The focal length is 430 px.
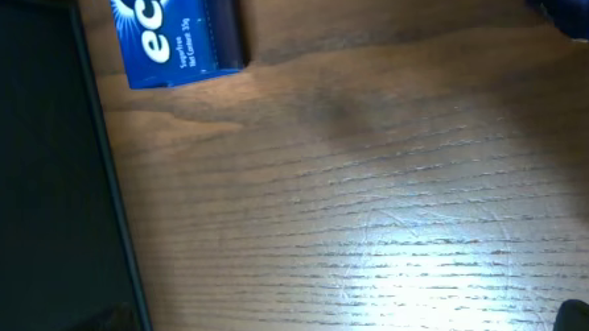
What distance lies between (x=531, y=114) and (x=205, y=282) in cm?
14.1

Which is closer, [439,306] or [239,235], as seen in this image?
[439,306]

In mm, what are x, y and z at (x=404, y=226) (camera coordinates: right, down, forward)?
(36, 20, 137)

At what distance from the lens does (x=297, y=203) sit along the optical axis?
155mm

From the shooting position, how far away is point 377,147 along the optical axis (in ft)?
0.448

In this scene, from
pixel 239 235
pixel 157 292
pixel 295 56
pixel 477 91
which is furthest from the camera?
pixel 157 292

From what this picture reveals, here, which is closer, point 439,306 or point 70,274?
point 439,306

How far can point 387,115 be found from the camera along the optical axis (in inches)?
5.24

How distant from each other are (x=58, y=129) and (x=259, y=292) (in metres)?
0.102

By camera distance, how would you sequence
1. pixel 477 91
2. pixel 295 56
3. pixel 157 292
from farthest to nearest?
pixel 157 292, pixel 295 56, pixel 477 91

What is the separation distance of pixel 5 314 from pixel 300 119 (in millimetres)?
121

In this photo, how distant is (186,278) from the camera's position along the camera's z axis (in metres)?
0.189

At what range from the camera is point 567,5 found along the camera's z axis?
9.1 cm

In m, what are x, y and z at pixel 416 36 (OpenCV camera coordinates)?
(0.036, -0.038, 0.125)

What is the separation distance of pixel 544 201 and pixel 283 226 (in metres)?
0.088

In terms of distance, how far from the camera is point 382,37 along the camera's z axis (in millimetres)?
130

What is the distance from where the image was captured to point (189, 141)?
174 millimetres

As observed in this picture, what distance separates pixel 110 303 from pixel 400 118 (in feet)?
0.476

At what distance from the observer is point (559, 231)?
0.114 meters

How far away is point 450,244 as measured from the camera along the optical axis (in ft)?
0.427

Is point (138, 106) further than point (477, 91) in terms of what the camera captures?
Yes

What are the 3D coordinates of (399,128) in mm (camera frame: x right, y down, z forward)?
(33, -12, 132)

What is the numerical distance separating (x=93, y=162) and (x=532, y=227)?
0.171 metres
